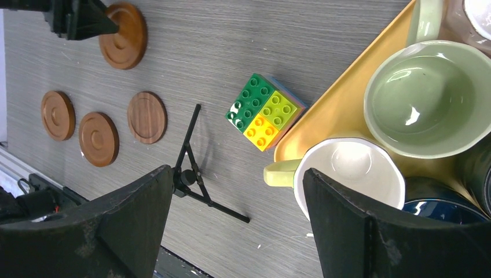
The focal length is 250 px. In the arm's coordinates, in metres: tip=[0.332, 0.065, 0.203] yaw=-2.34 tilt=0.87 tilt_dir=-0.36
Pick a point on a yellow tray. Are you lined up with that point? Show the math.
Yellow tray: pixel (333, 117)
Spot straight below the gripper: (302, 142)
Error right in the image: about 0.037 m
Error up in the image: about 0.032 m
Image right, in the arm's axes = (cos(yaw), sin(yaw)) = (cos(-2.34), sin(-2.34)) = (-0.696, -0.718)
Image up, in the arm's axes = (-sin(yaw), cos(yaw)) = (0.718, -0.696)
Move = error right * image right + error up * image up = 0.037 * (-0.696, -0.718) + 0.032 * (0.718, -0.696) = (-0.003, -0.049) m
Goal = tip + move = (0.332, 0.065) + (-0.003, -0.049) = (0.329, 0.016) m
Distance to move = sqrt((-0.003)^2 + (-0.049)^2) = 0.049 m
Lined up (within 0.02 m)? 0.049 >= 0.02, so no
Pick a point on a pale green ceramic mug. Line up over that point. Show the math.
Pale green ceramic mug: pixel (427, 107)
Spot straight below the gripper: (302, 142)
Error right in the image: about 0.129 m
Error up in the image: about 0.042 m
Image right, in the arm's axes = (cos(yaw), sin(yaw)) = (cos(-2.34), sin(-2.34)) = (-0.696, -0.718)
Image up, in the arm's axes = (-sin(yaw), cos(yaw)) = (0.718, -0.696)
Move = error right * image right + error up * image up = 0.129 * (-0.696, -0.718) + 0.042 * (0.718, -0.696) = (-0.060, -0.122) m
Goal = tip + move = (0.332, 0.065) + (-0.060, -0.122) = (0.272, -0.057) m
Distance to move = sqrt((-0.060)^2 + (-0.122)^2) = 0.136 m
Lined up before moving (within 0.02 m)? 0.136 >= 0.02, so no
